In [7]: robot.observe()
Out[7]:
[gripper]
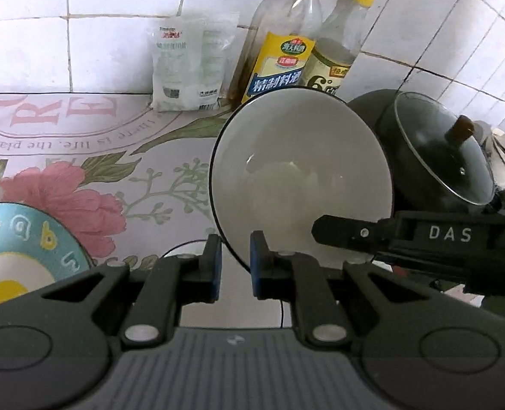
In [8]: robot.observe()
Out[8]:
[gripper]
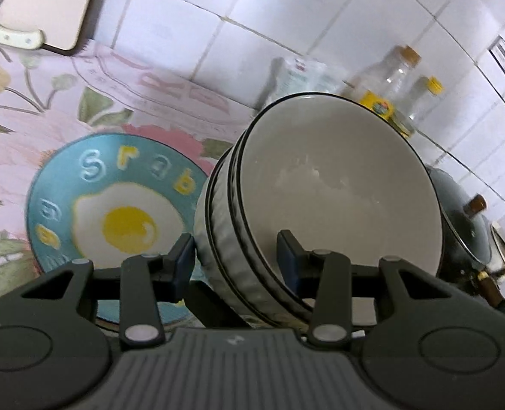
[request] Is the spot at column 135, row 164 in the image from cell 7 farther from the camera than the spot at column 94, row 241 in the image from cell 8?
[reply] yes
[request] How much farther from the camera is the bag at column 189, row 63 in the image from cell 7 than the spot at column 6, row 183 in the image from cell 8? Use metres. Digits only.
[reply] 0.124
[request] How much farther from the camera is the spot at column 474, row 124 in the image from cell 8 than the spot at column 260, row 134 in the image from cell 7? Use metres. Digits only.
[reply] 0.422
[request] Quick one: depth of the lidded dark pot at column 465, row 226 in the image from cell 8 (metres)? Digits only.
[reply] 0.537
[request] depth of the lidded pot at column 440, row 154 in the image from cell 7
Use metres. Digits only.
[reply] 0.428
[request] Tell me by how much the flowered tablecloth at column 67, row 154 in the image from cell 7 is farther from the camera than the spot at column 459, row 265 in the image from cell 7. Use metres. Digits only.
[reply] 0.236
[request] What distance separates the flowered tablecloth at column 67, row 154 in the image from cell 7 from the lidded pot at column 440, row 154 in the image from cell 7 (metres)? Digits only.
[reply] 0.530
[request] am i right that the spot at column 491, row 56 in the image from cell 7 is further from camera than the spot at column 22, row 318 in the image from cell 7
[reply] yes
